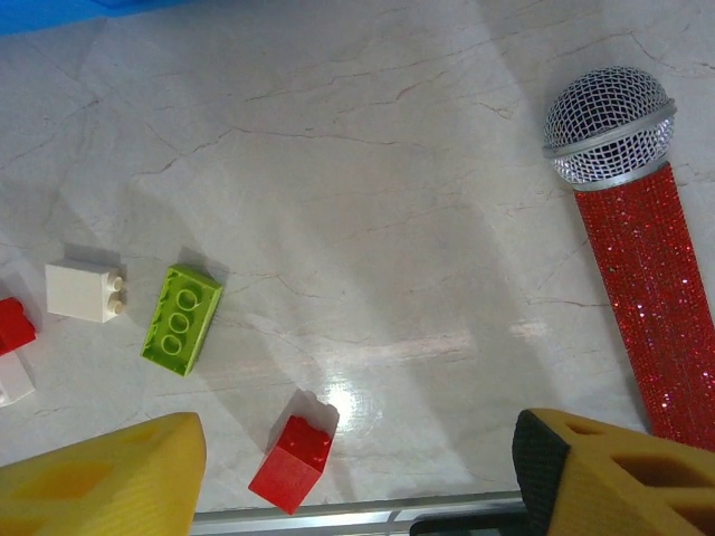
Prompt: In the wrist view, how should the gripper be shifted to sit in line with the red glittery microphone at <609, 123> in cm?
Response: right by 10.0, then up by 4.8

Prompt: Depth estimate for the red glittery microphone at <609, 123>, please. Report lengths in cm. Just the number.
Response: 17.3

Prompt: So is the white slope brick at <83, 289> left of the fingers, or right of them?
Response: left

Prompt: how far in front of the tool tip is the white slope brick at <83, 289>, along the approach
Report lengths in cm. Just the number.
Response: 16.1

